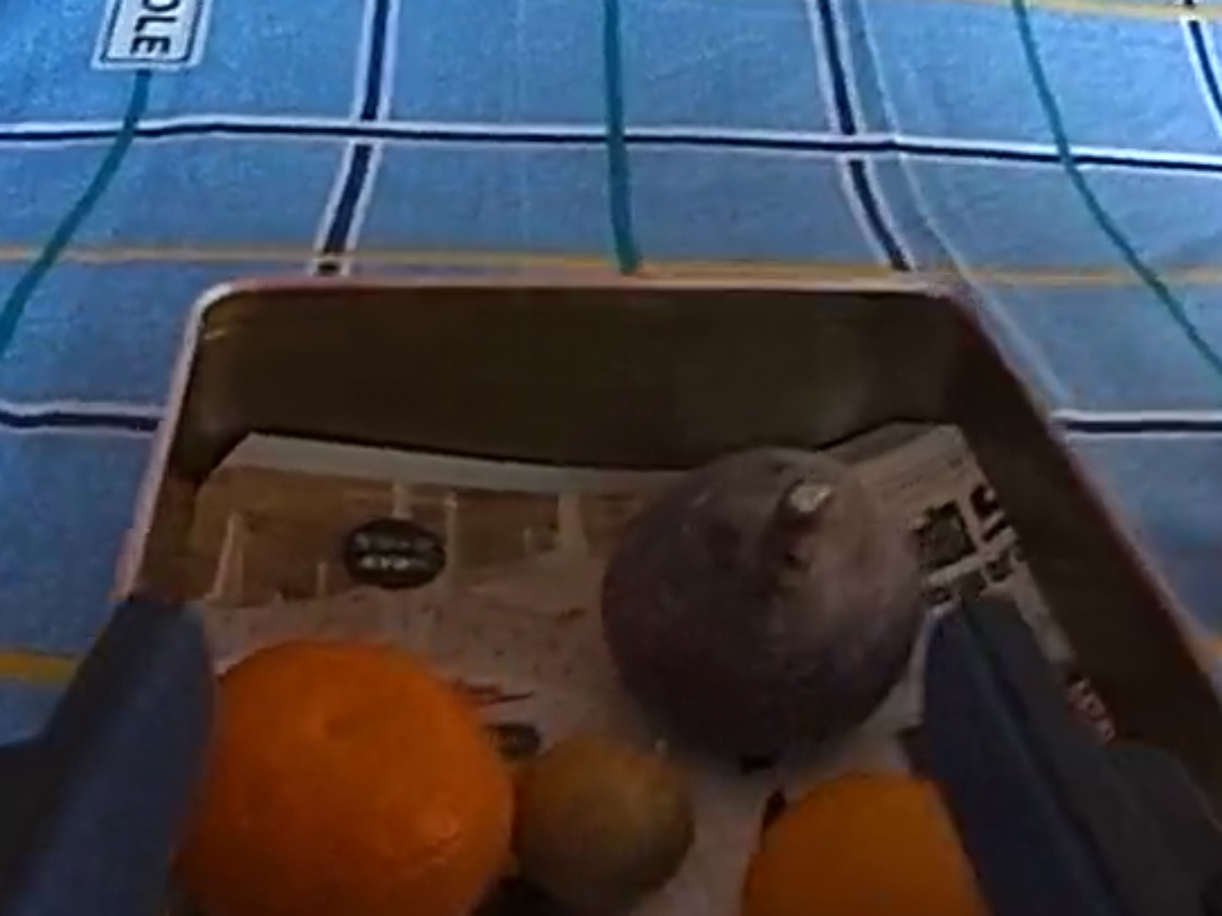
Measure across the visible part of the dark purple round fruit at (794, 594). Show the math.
Physical span: about 4.9 cm
Edges: (618, 672), (913, 543)
Span in pixels = sqrt((913 - 618)^2 + (672 - 543)^2) = 322 px
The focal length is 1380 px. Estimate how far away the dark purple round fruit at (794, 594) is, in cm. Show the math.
Depth = focal length * physical span / span in pixels = 1380 * 4.9 / 322 = 21.0 cm
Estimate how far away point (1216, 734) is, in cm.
16.6
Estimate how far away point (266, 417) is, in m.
0.269
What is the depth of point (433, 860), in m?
0.161
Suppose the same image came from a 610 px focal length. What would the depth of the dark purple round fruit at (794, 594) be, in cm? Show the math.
Depth = focal length * physical span / span in pixels = 610 * 4.9 / 322 = 9.3 cm
